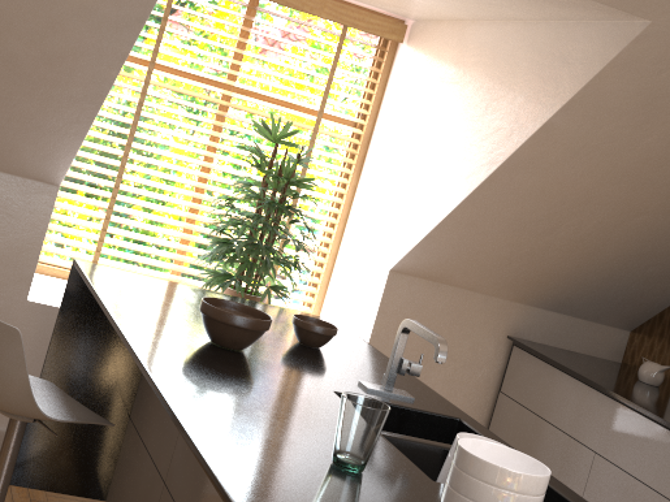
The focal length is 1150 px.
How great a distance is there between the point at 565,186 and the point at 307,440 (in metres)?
2.23

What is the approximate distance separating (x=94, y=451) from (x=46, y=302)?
2.48 feet

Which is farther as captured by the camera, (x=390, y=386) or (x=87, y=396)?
(x=87, y=396)

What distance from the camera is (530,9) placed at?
4.09 metres

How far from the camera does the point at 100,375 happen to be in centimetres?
401

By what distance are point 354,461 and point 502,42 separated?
255cm

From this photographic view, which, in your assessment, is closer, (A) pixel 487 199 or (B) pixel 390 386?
(B) pixel 390 386

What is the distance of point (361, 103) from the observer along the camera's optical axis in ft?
18.1

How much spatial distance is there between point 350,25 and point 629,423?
2.13m

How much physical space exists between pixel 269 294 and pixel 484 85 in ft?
4.04

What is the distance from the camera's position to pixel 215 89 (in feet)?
16.9

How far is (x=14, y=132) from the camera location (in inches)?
163

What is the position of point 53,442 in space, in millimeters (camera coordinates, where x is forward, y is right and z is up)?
(4005, -966, -656)

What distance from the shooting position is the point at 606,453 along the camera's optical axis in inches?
176

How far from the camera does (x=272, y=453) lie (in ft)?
7.73

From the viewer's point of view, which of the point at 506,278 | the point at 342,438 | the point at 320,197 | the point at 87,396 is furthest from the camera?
the point at 320,197

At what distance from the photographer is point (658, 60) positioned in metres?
3.82

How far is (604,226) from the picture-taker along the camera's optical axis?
470cm

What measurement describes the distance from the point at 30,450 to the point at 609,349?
2.74 m

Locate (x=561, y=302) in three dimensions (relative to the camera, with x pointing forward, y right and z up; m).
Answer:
(5.23, 1.00, -0.22)

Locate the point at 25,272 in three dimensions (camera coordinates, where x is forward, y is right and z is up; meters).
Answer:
(4.46, -1.20, -0.08)

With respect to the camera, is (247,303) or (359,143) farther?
(359,143)

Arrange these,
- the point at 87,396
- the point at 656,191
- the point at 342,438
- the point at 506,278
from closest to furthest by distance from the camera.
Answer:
the point at 342,438
the point at 87,396
the point at 656,191
the point at 506,278
